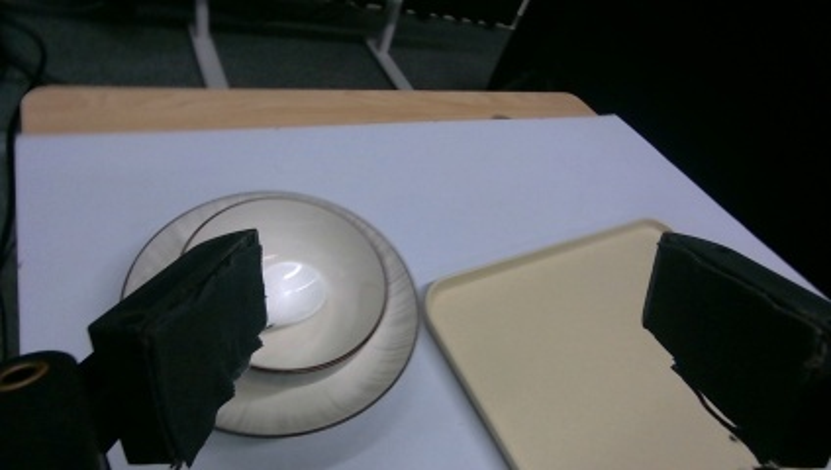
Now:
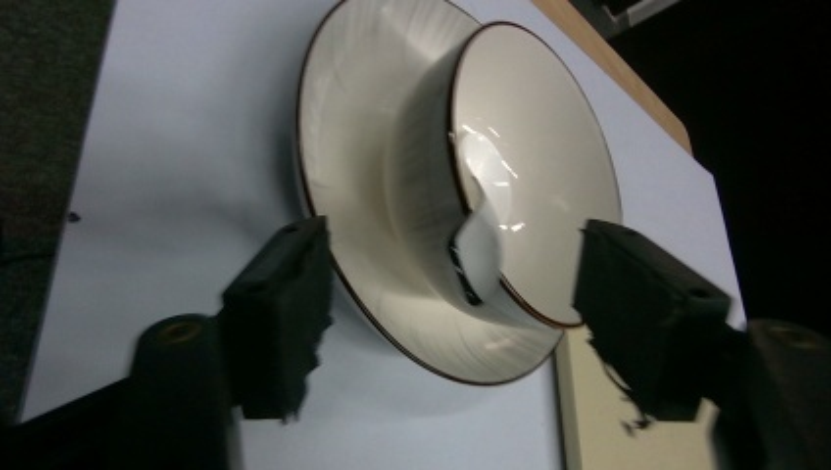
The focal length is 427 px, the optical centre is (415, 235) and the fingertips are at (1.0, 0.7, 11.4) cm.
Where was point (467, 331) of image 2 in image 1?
[335, 389]
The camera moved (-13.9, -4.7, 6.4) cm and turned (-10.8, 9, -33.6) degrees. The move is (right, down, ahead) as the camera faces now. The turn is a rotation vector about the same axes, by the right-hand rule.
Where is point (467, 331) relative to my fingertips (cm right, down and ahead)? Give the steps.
Match in image 1: (335, 389)
Lens distortion: small
Without the rotation = (335, 389) rotated by (10.8, -9, 33.6) degrees = (219, 224)
Disparity in x = 219 - 467 = -248 px
Pixels from centre = 219 - 415 = -196 px
Depth = (focal length · move right - pixels from centre · move ahead) / disparity = (427 · (-13.9) - (-196) · 6.4) / (-248) = (-5935.3 - (-1254.4)) / (-248) = -4680.9 / (-248) = 18.9 cm
Right of the camera = (x - centre x) · depth / focal length = (467 - 415) · 18.9 / 427 = 2.3 cm
Down from the camera = (y - centre y) · depth / focal length = (331 - 235) · 18.9 / 427 = 4.2 cm
Offset = (right, down, depth) - fingertips = (2.3, 4.2, 18.9) - (1.0, 0.7, 11.4) = (1.3, 3.5, 7.5) cm
If I closed now, would that point be between the fingertips? no
